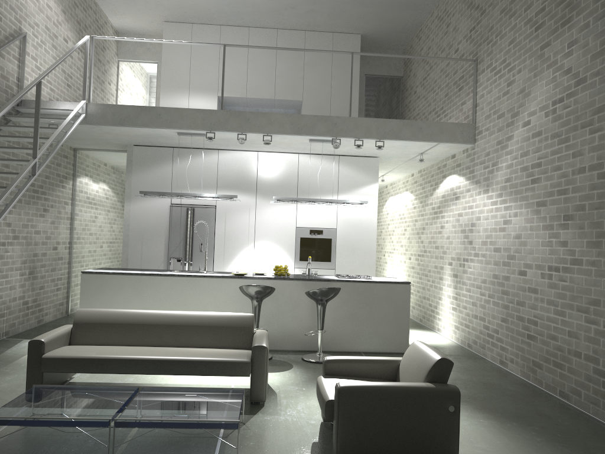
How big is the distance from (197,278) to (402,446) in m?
4.15

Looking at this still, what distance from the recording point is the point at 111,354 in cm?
461

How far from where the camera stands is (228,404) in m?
3.84

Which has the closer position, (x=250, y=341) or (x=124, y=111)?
(x=250, y=341)

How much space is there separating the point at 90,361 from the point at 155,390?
793mm

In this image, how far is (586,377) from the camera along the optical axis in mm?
4818

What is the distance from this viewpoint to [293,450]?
3.70 m

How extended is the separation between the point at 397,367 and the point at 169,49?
29.8 ft

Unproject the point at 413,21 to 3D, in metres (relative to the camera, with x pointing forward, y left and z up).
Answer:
(10.58, -2.25, 4.15)

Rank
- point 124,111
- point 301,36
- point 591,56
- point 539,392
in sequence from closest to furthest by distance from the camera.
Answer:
1. point 591,56
2. point 539,392
3. point 124,111
4. point 301,36

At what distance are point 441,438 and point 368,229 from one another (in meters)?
5.76

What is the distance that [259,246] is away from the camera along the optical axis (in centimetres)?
892

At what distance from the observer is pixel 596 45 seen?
4.87 metres

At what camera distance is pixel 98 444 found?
3.67 meters

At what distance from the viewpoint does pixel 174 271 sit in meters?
7.62

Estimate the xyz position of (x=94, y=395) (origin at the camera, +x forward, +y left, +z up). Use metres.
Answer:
(3.95, 1.57, -1.27)

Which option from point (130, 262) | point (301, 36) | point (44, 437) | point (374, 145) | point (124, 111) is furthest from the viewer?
point (301, 36)

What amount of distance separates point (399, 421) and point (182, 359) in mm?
2044

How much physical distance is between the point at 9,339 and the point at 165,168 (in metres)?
3.48

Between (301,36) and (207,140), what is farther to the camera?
(301,36)

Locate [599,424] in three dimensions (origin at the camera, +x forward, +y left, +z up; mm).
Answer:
(4501, -2551, -1698)

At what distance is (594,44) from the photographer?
16.1 feet

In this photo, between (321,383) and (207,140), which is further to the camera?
(207,140)
